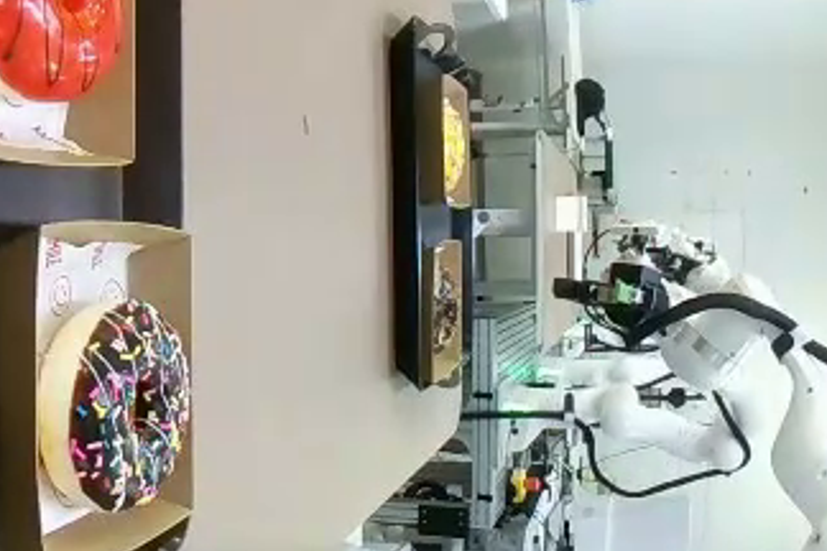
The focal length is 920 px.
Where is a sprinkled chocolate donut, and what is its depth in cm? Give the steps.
Pixel: (113, 383)
Opposite edges: (113, 307), (113, 508)
Apparent span = 508 - 307 = 201 px
Physical span ≈ 8.6 cm
Distance from the camera = focal length * physical span / apparent span = 920 * 8.6 / 201 = 39.4 cm
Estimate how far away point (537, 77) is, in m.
3.885
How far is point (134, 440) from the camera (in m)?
0.394
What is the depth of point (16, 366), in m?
0.347
